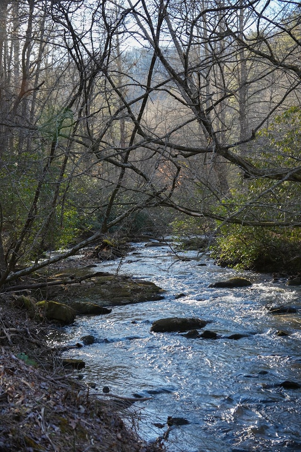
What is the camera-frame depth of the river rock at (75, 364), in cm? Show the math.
Opposite edges: (61, 362), (85, 365)
True size parallel to the image plane ≈ 31.8 cm
Apparent size = √((85 - 61)² + (365 - 362)²) = 24 px
Focal length ≈ 460 px
Depth = focal length × true size / apparent size = 460 × 31.8 / 24 = 609.5 cm
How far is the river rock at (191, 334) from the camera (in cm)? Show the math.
Opposite edges: (183, 336), (199, 333)
True size parallel to the image plane ≈ 28.3 cm
Apparent size = √((199 - 183)² + (336 - 333)²) = 16 px
Depth = focal length × true size / apparent size = 460 × 28.3 / 16 = 813.6 cm
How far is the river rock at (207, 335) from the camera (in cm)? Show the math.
Opposite edges: (200, 334), (217, 336)
True size parallel to the image plane ≈ 29.8 cm
Apparent size = √((217 - 200)² + (336 - 334)²) = 17 px
Depth = focal length × true size / apparent size = 460 × 29.8 / 17 = 806.4 cm
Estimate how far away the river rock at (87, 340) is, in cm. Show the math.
Opposite edges: (81, 340), (94, 337)
True size parallel to the image plane ≈ 23.6 cm
Apparent size = √((94 - 81)² + (340 - 337)²) = 13 px
Depth = focal length × true size / apparent size = 460 × 23.6 / 13 = 835.1 cm
